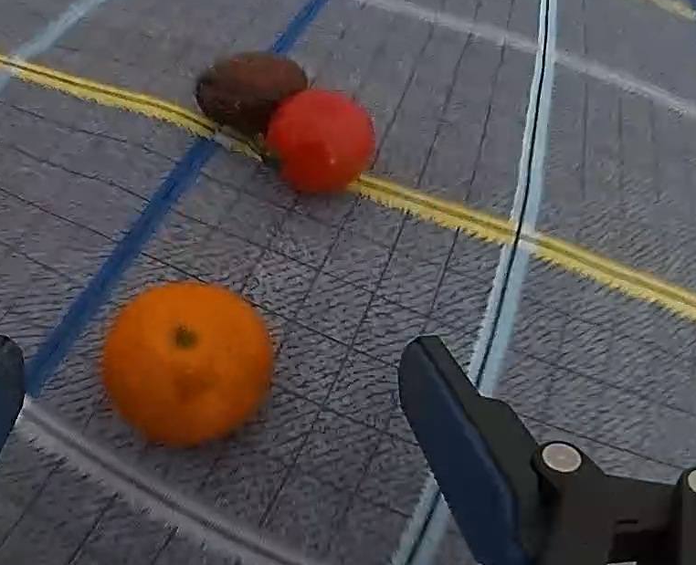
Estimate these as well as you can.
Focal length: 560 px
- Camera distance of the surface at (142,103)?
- approx. 18.3 cm
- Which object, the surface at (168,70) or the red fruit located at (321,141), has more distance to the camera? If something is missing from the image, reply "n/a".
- the surface at (168,70)
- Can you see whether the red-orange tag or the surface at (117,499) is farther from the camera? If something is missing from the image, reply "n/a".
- n/a
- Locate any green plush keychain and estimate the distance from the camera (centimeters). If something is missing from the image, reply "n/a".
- n/a
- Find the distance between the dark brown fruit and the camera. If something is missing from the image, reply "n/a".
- approx. 16.1 cm
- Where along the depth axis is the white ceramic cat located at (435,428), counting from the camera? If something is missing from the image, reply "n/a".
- n/a
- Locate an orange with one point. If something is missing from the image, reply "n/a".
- (188,362)
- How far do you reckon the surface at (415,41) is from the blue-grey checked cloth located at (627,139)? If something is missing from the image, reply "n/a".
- approx. 9.6 cm
